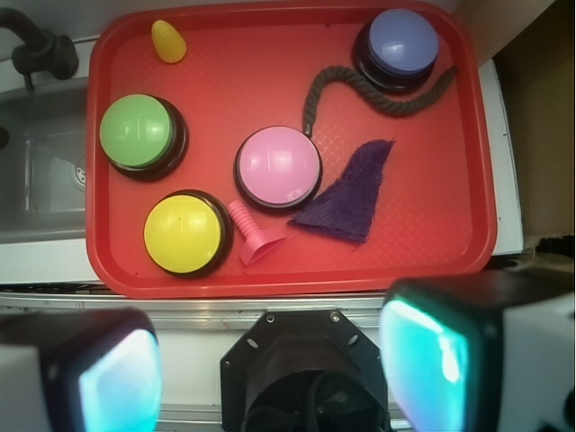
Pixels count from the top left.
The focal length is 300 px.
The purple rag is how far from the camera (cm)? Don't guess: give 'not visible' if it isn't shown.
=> About 29 centimetres.
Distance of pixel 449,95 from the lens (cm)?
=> About 31 centimetres.
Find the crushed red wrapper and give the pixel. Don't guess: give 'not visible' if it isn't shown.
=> not visible
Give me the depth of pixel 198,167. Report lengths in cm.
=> About 31 centimetres.
